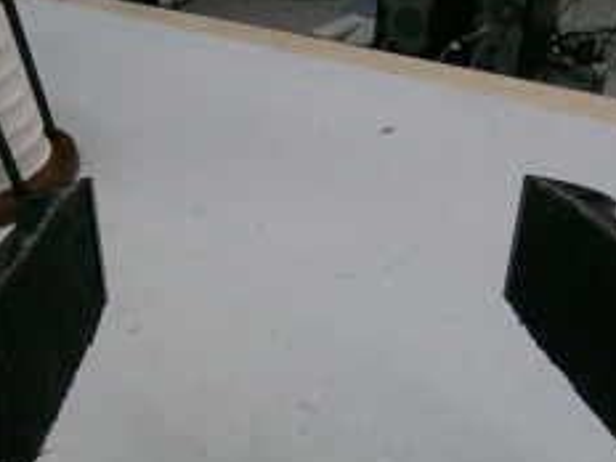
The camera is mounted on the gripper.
Let me know the depth of the surface at <492, 399>.
a) 42.7 cm b) 21.3 cm
=> b) 21.3 cm
Which one is less deep in the scene, the surface at <418, 285> or the surface at <362, 428>?
a) the surface at <418, 285> b) the surface at <362, 428>
=> b) the surface at <362, 428>
How far is the surface at <373, 442> from where the picture was taken?
a) 20.1 cm b) 33.6 cm c) 56.2 cm d) 94.0 cm
=> a) 20.1 cm
Depth-wise, the surface at <593, 80> or the surface at <123, 272>: which comes first?
a) the surface at <593, 80> b) the surface at <123, 272>
=> b) the surface at <123, 272>
